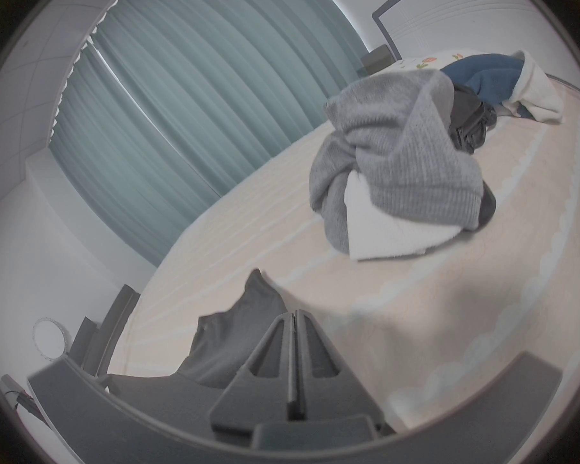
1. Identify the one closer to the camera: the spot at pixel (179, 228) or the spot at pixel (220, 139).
the spot at pixel (220, 139)
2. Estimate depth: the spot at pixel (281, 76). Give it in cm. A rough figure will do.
92 cm
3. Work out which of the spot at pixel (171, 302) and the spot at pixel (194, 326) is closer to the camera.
the spot at pixel (194, 326)
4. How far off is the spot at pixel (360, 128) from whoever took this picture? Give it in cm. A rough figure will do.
14 cm
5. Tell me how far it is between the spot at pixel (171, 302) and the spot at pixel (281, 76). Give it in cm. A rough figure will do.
146 cm
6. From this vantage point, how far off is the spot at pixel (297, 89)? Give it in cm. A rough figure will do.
98 cm
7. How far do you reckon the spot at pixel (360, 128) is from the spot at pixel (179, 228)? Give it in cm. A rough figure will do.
196 cm
